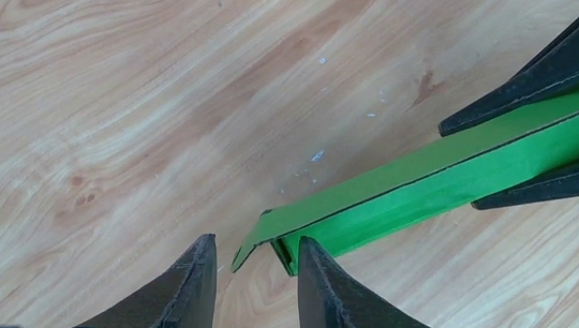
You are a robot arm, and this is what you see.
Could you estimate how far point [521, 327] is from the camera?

9.6 in

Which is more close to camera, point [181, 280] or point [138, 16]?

point [181, 280]

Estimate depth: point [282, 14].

10.4 in

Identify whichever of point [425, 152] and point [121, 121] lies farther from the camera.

point [121, 121]

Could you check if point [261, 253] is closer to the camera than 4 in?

no

